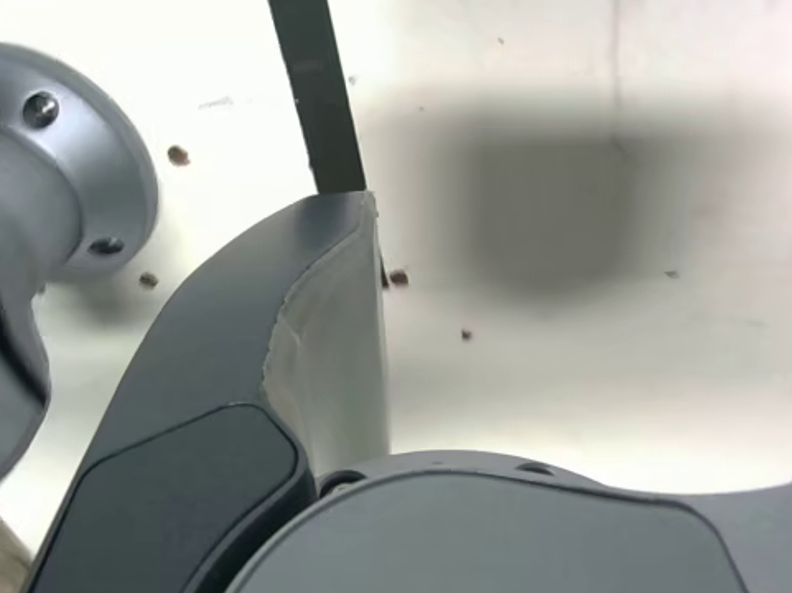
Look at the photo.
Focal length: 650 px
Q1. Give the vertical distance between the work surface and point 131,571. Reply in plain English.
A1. Its height is 7 in.

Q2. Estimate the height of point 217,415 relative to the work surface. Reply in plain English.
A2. It's 7 in up.

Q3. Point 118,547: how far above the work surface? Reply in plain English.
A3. It's 7 in up.

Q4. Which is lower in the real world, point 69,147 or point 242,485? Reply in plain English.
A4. It's point 69,147.

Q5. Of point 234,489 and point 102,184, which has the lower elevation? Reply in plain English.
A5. It's point 102,184.

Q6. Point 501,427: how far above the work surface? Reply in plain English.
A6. It's 0 in up.

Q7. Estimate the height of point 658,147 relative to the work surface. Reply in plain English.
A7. It's 0 in up.

